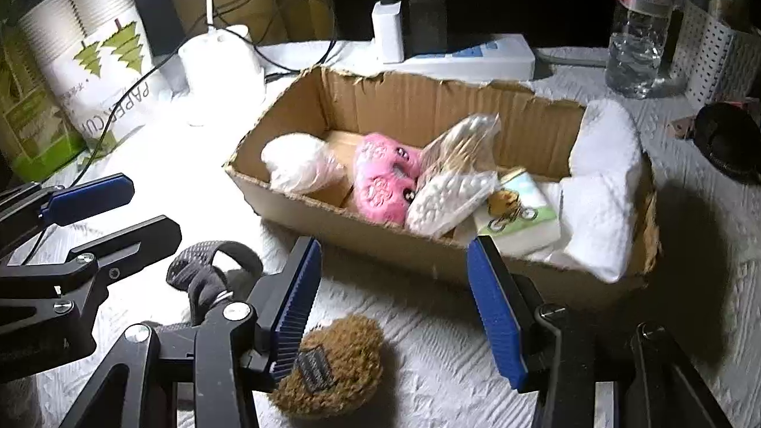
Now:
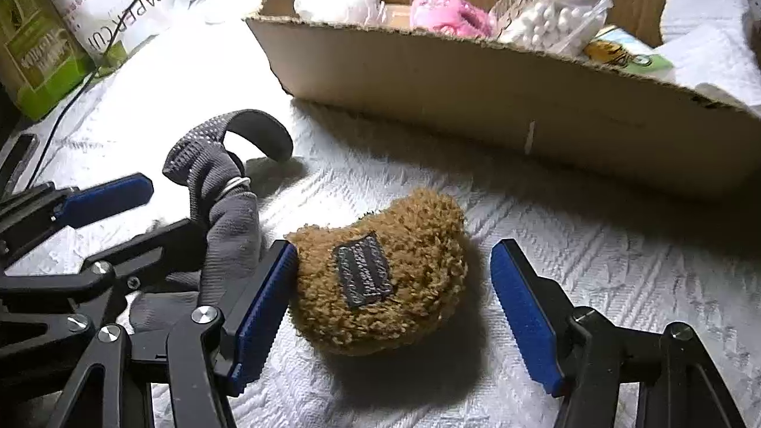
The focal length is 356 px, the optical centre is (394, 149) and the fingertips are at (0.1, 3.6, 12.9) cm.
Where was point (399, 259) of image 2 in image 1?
[338, 365]
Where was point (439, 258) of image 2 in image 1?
[364, 364]
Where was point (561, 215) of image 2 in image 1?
[458, 326]
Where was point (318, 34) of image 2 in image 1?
[279, 197]
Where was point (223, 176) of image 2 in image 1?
[213, 291]
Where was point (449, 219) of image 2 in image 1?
[372, 338]
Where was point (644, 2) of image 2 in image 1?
[557, 138]
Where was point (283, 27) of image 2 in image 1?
[253, 185]
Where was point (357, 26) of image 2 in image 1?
[306, 199]
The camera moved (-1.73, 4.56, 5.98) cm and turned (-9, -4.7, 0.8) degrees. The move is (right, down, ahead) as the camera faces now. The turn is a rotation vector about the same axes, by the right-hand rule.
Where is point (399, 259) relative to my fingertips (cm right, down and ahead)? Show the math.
Match in image 1: (338, 365)
Lens distortion: too large to triangulate
Estimated depth ≈ 11.2 cm
Right of the camera = (x - centre x) × depth / focal length = (399 - 394) × 11.2 / 356 = 0.2 cm
Down from the camera = (y - centre y) × depth / focal length = (259 - 149) × 11.2 / 356 = 3.5 cm
From the fingertips = (right, down, depth) - fingertips = (0.2, 3.5, 11.2) - (0.1, 3.6, 12.9) = (0.1, -0.1, -1.7) cm
Between the fingers? yes
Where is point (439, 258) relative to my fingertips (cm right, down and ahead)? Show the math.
Match in image 1: (364, 364)
Lens distortion: too large to triangulate
Estimated depth ≈ 11.2 cm
Right of the camera ≈ 1.5 cm
Down from the camera ≈ 3.6 cm
From the fingertips = (right, down, depth) - fingertips = (1.5, 3.6, 11.2) - (0.1, 3.6, 12.9) = (1.4, 0.0, -1.7) cm
Between the fingers? yes
